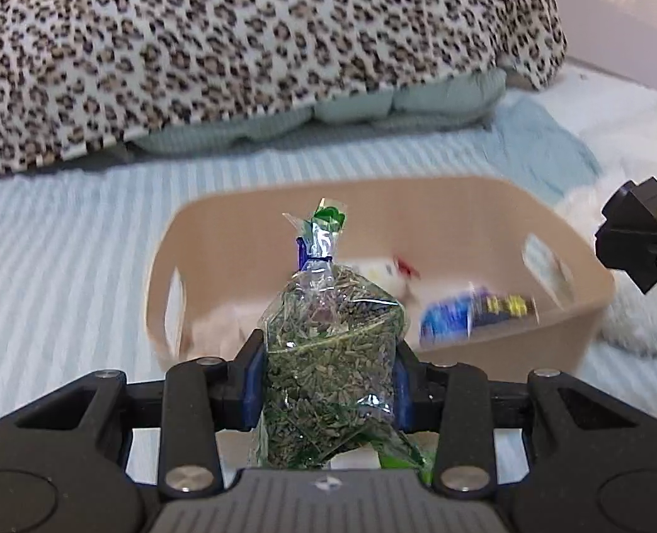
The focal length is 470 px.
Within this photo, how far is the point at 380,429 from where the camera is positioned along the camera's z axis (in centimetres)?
12.5

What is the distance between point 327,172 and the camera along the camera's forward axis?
0.66 meters

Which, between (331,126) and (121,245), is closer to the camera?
(121,245)

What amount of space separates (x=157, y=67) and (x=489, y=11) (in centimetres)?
54.8

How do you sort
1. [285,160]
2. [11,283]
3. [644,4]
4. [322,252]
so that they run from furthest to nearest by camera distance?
[644,4] → [285,160] → [11,283] → [322,252]

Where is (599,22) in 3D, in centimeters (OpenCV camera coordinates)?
(68.7, -60.0, 92.2)

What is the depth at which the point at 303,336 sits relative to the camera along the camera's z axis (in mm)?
133

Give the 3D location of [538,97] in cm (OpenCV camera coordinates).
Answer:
(40.8, -32.0, 80.4)

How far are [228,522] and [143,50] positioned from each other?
0.66 metres

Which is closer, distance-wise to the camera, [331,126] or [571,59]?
[331,126]

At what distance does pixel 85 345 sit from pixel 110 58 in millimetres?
422

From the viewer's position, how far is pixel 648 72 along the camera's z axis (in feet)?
2.68

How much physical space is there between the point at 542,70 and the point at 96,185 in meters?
0.82

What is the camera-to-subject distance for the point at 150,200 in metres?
0.57

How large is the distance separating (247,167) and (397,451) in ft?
1.93

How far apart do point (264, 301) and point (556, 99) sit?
71.2cm

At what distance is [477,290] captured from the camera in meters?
0.44

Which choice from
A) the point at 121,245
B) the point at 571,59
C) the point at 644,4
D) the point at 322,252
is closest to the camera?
the point at 322,252

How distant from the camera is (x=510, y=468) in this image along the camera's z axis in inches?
10.96

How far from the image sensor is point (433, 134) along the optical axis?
2.557 ft

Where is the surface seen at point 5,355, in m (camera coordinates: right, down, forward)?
(-0.277, 0.083, 0.332)

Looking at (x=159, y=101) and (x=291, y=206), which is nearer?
(x=291, y=206)

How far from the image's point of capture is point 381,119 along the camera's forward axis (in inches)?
32.07
